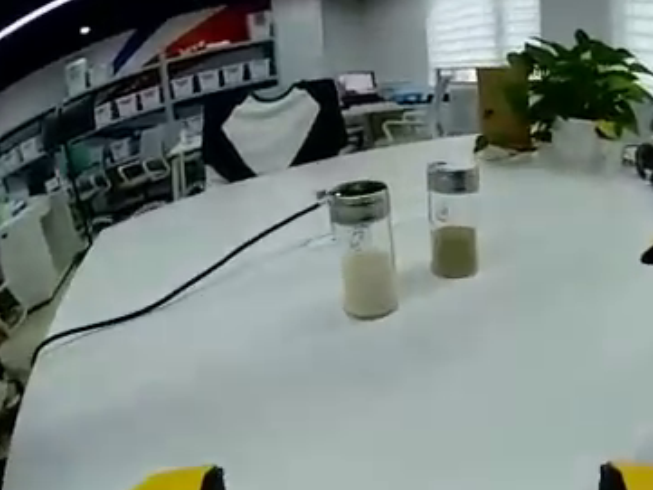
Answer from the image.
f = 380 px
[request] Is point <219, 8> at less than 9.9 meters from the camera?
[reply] Yes.
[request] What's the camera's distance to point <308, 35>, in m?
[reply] 4.60 meters.
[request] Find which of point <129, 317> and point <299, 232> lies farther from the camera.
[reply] Point <299, 232>.
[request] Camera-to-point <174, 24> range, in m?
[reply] 4.21 meters.
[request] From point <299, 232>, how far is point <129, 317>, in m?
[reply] 0.30 meters.
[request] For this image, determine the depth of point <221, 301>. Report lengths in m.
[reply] 0.45 meters.
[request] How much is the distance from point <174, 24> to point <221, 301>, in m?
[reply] 5.25 meters.
